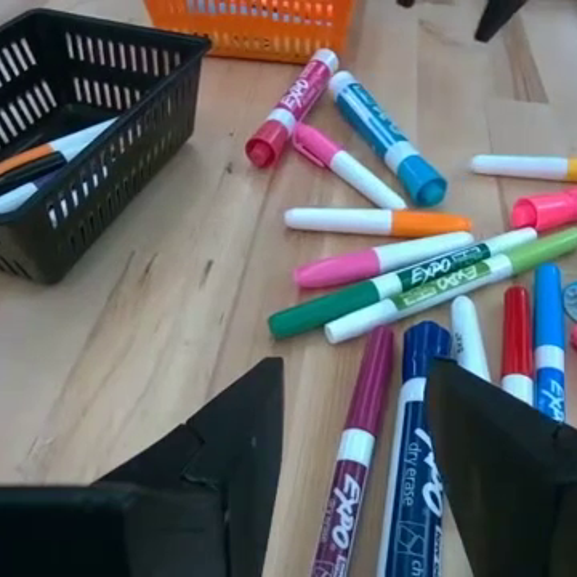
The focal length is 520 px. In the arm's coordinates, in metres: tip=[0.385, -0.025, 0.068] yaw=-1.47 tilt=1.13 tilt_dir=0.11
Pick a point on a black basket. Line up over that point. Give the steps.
Black basket: at (63, 71)
Spot straight below the gripper: (347, 511)
Offset right in the picture ≈ -0.157 m
Offset up in the picture ≈ 0.239 m
Picture right, in the arm's axes = (cos(yaw), sin(yaw)) = (cos(-1.47), sin(-1.47)) = (0.101, -0.995)
Picture up, in the arm's axes = (-sin(yaw), cos(yaw)) = (0.995, 0.101)
Move = offset right × picture right + offset up × picture up = -0.157 × (0.101, -0.995) + 0.239 × (0.995, 0.101) = (0.222, 0.180) m
Target = tip + move = (0.385, -0.025) + (0.222, 0.180) = (0.607, 0.155) m
Length of the move = √(0.222² + 0.180²) = 0.286 m
Lined up before the move (within 0.02 m)? 0.286 ≥ 0.02, so no
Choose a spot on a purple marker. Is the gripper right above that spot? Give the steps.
Purple marker: at (380, 338)
Spot straight below the gripper: (347, 511)
Offset right in the picture ≈ 0.015 m
Offset up in the picture ≈ 0.066 m
Picture right, in the arm's axes = (cos(yaw), sin(yaw)) = (cos(-1.47), sin(-1.47)) = (0.101, -0.995)
Picture up, in the arm's axes = (-sin(yaw), cos(yaw)) = (0.995, 0.101)
Move = offset right × picture right + offset up × picture up = 0.015 × (0.101, -0.995) + 0.066 × (0.995, 0.101) = (0.067, -0.008) m
Target = tip + move = (0.385, -0.025) + (0.067, -0.008) = (0.452, -0.033) m
Length of the move = √(0.067² + (-0.008)²) = 0.067 m
Lined up (within 0.02 m)? 0.067 ≥ 0.02, so no
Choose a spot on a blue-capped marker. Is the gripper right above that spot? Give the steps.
Blue-capped marker: at (363, 112)
Spot straight below the gripper: (347, 511)
Offset right in the picture ≈ 0.017 m
Offset up in the picture ≈ 0.220 m
Picture right, in the arm's axes = (cos(yaw), sin(yaw)) = (cos(-1.47), sin(-1.47)) = (0.101, -0.995)
Picture up, in the arm's axes = (-sin(yaw), cos(yaw)) = (0.995, 0.101)
Move = offset right × picture right + offset up × picture up = 0.017 × (0.101, -0.995) + 0.220 × (0.995, 0.101) = (0.221, 0.005) m
Target = tip + move = (0.385, -0.025) + (0.221, 0.005) = (0.606, -0.020) m
Length of the move = √(0.221² + 0.005²) = 0.221 m
Lined up (within 0.02 m)? 0.221 ≥ 0.02, so no
